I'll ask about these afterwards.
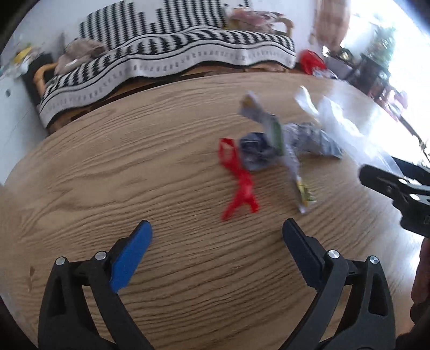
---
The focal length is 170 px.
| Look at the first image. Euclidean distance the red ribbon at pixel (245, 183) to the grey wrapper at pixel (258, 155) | 2.5 cm |
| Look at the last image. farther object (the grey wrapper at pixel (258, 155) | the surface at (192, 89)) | The surface at (192, 89) |
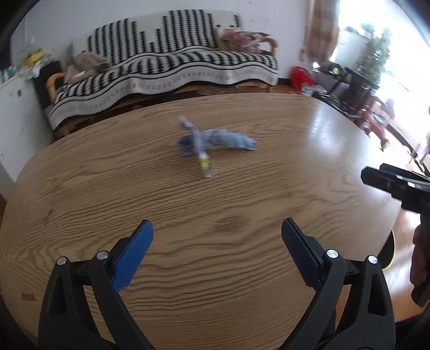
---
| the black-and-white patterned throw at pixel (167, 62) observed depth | 78.9 cm |
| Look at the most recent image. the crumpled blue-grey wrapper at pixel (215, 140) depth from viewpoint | 26.6 cm |
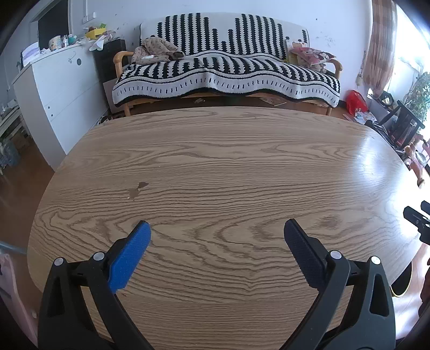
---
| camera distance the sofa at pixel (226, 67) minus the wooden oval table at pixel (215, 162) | 54.0 cm |
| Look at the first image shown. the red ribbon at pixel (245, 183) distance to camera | 13.4 cm |
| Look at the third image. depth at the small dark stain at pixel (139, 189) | 26.2 cm |
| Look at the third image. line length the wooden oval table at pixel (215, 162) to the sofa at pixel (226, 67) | 82.6 cm |
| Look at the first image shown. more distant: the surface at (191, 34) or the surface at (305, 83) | The surface at (191, 34) |
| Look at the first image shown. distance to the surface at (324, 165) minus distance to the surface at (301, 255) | 7.8 cm |
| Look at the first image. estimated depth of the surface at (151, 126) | 19.6 cm |
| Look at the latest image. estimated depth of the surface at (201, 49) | 109.9 cm |
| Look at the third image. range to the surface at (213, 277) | 17.3 cm |
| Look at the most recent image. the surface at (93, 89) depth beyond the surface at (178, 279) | 87.7 cm |
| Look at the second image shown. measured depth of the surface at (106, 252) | 6.5 cm |
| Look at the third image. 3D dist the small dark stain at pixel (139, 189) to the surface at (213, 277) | 18.5 cm |
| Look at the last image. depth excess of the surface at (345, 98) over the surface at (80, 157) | 132.7 cm |
